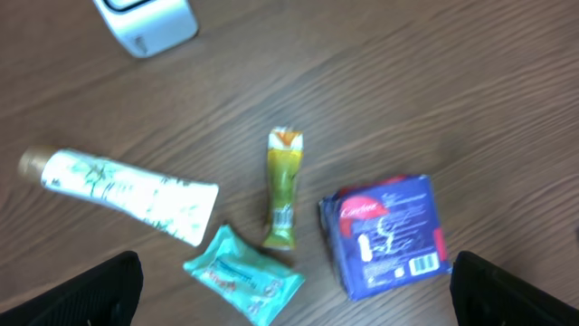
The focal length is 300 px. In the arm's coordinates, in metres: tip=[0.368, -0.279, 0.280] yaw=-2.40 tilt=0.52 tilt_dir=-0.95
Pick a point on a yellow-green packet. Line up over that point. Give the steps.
Yellow-green packet: at (286, 139)
Spot straight below the gripper: (273, 207)
Offset right in the picture: about 0.012 m
Offset up in the picture: about 0.073 m
Picture right, in the arm's axes = (cos(yaw), sin(yaw)) = (cos(-2.40), sin(-2.40)) = (-0.737, -0.675)
Picture up, in the arm's axes = (-sin(yaw), cos(yaw)) = (0.675, -0.737)
Move = offset right * picture right + offset up * picture up = 0.012 * (-0.737, -0.675) + 0.073 * (0.675, -0.737) = (0.040, -0.062) m
New position = tip + move = (0.368, -0.279) + (0.040, -0.062) = (0.408, -0.341) m
Distance to move = sqrt(0.040^2 + (-0.062)^2) = 0.074 m
Lined up to begin with (within 0.02 m)? 0.074 >= 0.02, so no
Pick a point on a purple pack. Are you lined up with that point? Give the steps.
Purple pack: at (381, 225)
Spot straight below the gripper: (273, 207)
Offset right in the picture: about 0.120 m
Offset up in the picture: about -0.020 m
Picture right, in the arm's axes = (cos(yaw), sin(yaw)) = (cos(-2.40), sin(-2.40)) = (-0.737, -0.675)
Picture up, in the arm's axes = (-sin(yaw), cos(yaw)) = (0.675, -0.737)
Move = offset right * picture right + offset up * picture up = 0.120 * (-0.737, -0.675) + (-0.020) * (0.675, -0.737) = (-0.102, -0.066) m
New position = tip + move = (0.368, -0.279) + (-0.102, -0.066) = (0.266, -0.345) m
Distance to move = sqrt((-0.102)^2 + (-0.066)^2) = 0.121 m
Lined up (within 0.02 m)? 0.121 >= 0.02, so no
